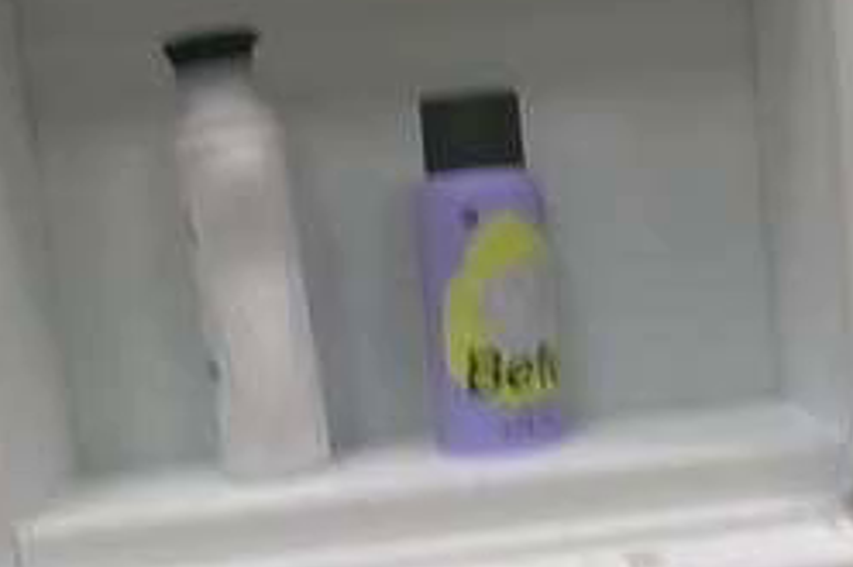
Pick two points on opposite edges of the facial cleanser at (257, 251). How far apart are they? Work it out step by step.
True size ≈ 3.5 cm
Endpoints: (193, 261), (299, 245)
Apparent size = √((299 - 193)² + (261 - 245)²) = 107 px
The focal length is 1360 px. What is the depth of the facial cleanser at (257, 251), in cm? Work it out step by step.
Depth = focal length × true size / apparent size = 1360 × 3.5 / 107 = 44.5 cm
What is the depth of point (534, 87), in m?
0.508
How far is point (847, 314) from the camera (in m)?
0.415
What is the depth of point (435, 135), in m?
0.452
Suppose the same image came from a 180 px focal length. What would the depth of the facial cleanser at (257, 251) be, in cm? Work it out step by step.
Depth = focal length × true size / apparent size = 180 × 3.5 / 107 = 5.9 cm
